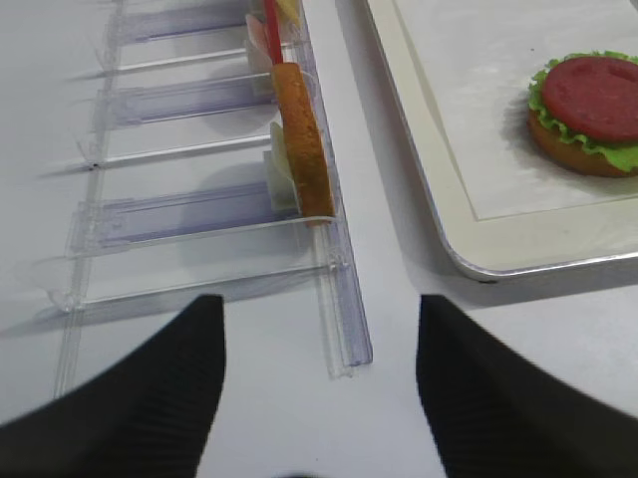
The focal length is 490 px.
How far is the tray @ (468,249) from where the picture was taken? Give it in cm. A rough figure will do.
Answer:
31 cm
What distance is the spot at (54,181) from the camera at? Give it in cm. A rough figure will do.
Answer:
37 cm
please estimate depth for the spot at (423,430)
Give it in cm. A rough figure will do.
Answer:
26 cm
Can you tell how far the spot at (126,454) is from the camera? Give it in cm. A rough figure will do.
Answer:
6 cm
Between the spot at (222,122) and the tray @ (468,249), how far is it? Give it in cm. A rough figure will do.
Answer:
21 cm
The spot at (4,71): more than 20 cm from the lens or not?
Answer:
yep
